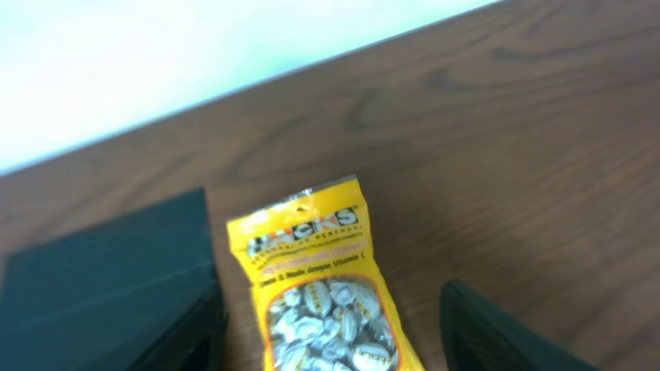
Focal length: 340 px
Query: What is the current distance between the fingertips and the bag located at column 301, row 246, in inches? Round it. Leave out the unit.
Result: 6
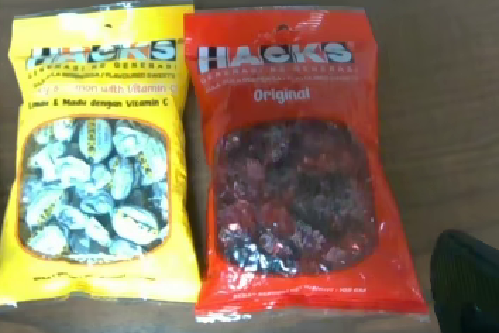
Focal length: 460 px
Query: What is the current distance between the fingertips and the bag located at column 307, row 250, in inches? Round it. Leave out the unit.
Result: 6
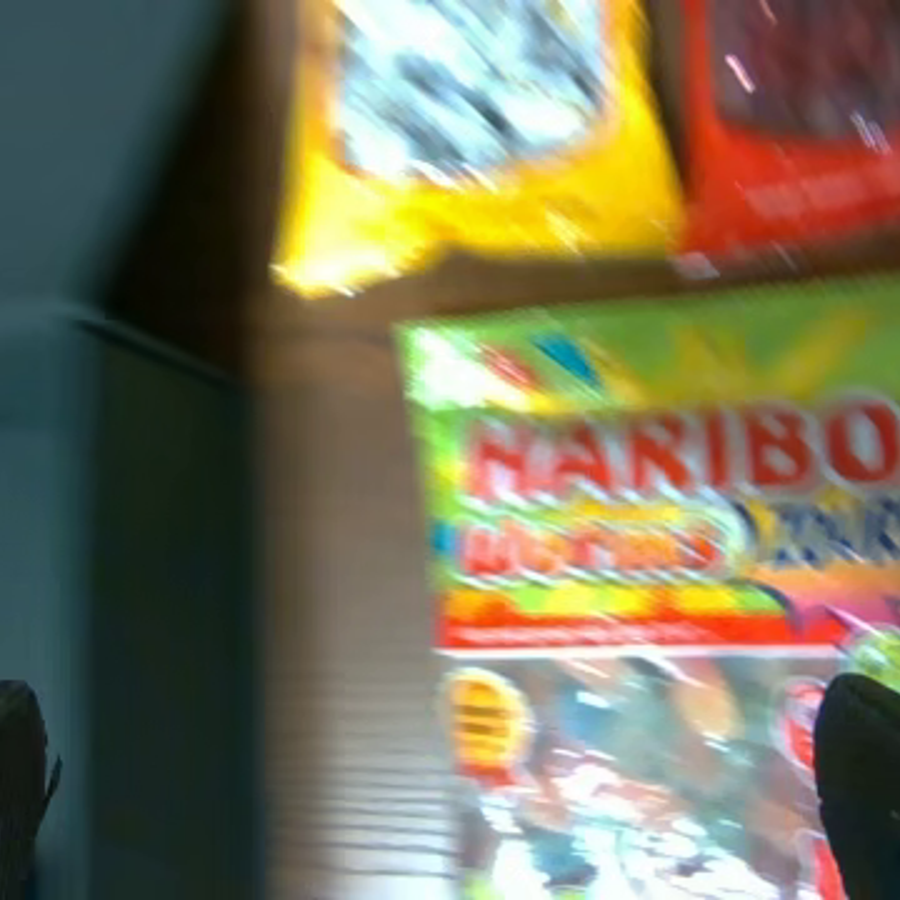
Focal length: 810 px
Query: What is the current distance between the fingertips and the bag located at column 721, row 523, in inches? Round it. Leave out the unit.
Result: 5
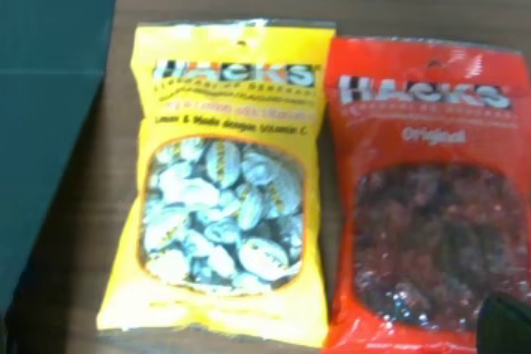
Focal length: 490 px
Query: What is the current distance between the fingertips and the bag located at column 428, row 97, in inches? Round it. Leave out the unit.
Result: 8
